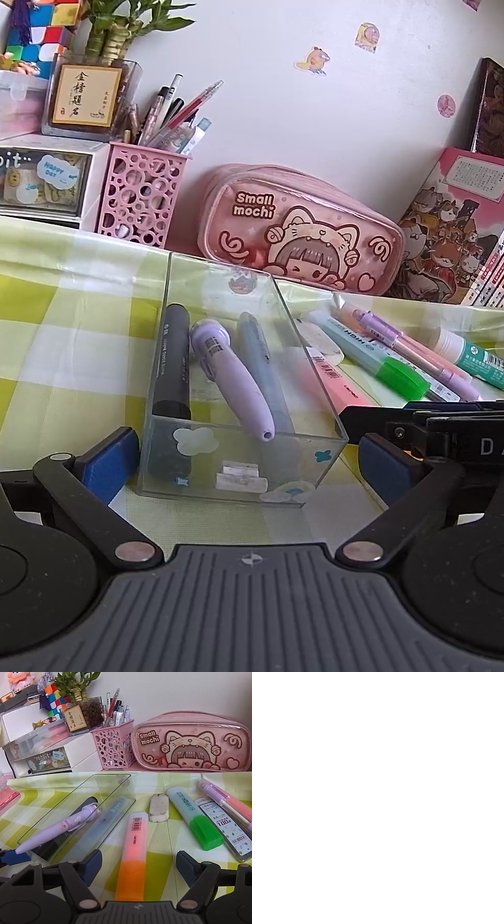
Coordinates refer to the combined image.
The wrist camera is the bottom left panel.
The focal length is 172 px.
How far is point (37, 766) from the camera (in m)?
0.34
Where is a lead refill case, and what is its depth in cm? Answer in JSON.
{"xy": [231, 830], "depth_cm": 17.2}
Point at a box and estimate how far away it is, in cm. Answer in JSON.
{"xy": [91, 791], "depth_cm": 32.1}
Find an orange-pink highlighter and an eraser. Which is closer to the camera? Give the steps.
Orange-pink highlighter: at (133, 849), depth ≈ 16.9 cm
Eraser: at (158, 808), depth ≈ 22.1 cm
Compare the depths: 16.9 < 22.1
Answer: orange-pink highlighter
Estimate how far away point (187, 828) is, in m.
0.20
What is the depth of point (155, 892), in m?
0.14
